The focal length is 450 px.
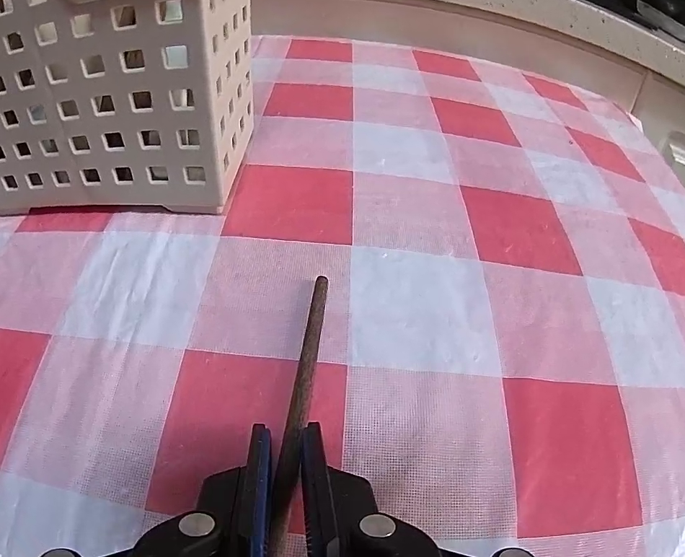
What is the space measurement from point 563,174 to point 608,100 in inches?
9.86

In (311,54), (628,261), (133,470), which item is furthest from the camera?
(311,54)

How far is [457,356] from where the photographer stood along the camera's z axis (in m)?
0.156

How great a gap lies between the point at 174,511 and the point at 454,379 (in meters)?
0.101

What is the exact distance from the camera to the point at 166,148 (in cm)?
16.6

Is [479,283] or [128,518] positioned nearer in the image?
[128,518]

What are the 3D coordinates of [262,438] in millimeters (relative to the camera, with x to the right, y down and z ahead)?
(-20, 41, 109)

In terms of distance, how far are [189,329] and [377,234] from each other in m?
0.090

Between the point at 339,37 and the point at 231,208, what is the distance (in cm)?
28.8

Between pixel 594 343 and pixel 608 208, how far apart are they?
11.7 cm

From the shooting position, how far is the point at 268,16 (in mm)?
376

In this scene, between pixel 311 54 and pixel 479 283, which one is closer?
pixel 479 283

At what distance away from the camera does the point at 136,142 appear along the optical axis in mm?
163

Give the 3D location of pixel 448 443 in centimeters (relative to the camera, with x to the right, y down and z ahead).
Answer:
(3.5, 5.1, 13.3)

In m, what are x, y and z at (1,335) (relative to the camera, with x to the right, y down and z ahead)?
(-0.137, 0.019, 0.141)

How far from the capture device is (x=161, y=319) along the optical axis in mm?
154

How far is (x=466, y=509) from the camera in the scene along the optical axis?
0.118 m

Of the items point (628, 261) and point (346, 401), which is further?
point (628, 261)

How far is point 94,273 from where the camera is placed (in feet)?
0.547

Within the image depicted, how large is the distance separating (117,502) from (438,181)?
0.206 m

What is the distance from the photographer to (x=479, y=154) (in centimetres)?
25.6

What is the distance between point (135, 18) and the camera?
0.410ft

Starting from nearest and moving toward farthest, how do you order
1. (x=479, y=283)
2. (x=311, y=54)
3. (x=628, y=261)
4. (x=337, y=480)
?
(x=337, y=480)
(x=479, y=283)
(x=628, y=261)
(x=311, y=54)
